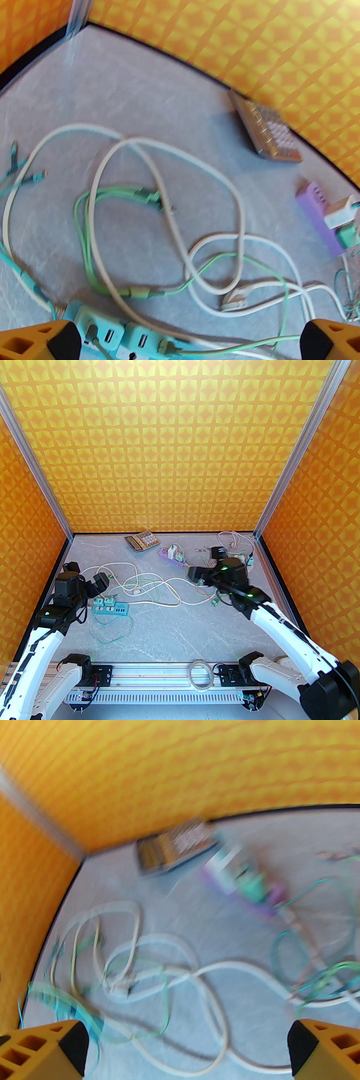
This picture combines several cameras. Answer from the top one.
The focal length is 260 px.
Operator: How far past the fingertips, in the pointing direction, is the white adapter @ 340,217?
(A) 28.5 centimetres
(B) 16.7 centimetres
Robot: A
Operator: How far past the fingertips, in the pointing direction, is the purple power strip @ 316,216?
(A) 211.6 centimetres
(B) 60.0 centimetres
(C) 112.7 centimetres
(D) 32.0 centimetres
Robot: D
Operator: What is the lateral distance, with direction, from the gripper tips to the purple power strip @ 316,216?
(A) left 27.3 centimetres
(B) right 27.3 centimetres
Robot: B
